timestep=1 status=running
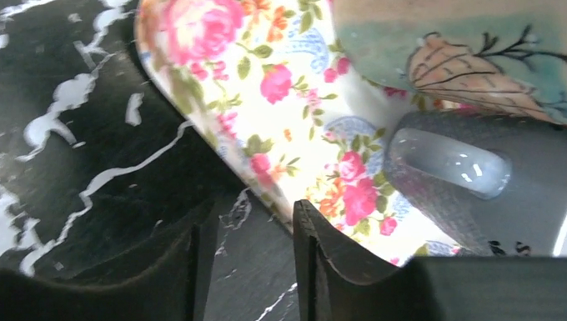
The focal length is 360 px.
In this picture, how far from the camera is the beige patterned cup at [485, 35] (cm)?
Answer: 9.5cm
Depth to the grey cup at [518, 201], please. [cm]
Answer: 12.3cm
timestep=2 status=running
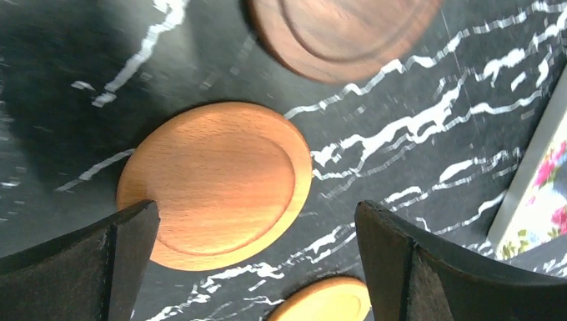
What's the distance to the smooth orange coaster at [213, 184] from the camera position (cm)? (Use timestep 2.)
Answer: 15.5cm
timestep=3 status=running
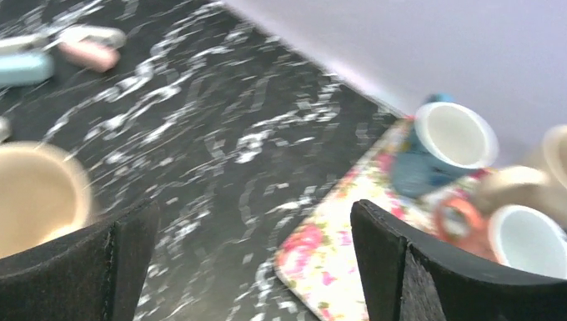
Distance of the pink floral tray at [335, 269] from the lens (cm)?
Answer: 38.6cm
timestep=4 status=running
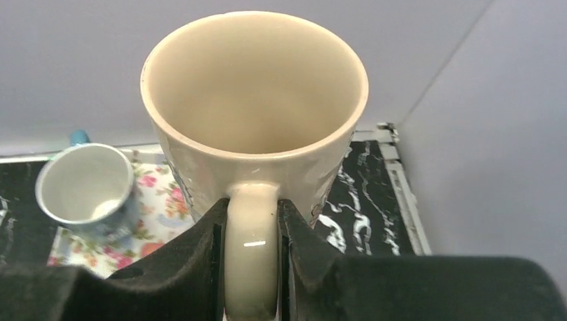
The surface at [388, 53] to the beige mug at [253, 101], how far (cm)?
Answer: 29.4cm
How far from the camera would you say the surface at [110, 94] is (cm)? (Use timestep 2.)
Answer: 12.5cm
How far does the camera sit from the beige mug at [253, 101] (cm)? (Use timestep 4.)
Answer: 18.4cm
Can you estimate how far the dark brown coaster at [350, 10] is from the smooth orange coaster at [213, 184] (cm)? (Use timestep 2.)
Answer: 9.0cm
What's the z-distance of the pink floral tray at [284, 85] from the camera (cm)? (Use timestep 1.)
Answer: 13.9cm
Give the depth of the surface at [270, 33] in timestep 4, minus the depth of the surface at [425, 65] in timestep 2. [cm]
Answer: -2.4cm
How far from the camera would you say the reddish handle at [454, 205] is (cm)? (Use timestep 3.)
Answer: 37.9cm
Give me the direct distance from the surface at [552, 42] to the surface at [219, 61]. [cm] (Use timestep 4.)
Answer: 31.7cm
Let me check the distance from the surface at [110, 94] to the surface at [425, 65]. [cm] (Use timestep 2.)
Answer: 14.5cm
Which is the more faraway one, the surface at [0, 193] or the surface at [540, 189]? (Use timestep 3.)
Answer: the surface at [540, 189]
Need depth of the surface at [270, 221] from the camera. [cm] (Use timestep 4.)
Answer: 12.0cm
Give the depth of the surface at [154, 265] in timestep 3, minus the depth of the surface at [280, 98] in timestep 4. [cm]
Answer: 17.0cm
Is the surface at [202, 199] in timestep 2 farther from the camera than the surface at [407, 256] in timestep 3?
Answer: yep
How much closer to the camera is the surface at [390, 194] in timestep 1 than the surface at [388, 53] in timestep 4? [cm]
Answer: 25.1cm
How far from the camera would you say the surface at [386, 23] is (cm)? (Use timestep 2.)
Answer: 15.0cm
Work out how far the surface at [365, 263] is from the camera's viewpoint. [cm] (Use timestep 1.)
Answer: 8.0cm
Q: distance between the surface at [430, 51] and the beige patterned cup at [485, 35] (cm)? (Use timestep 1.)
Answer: 1.8cm
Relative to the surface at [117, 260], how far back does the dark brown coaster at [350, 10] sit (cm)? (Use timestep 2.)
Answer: 3.1cm
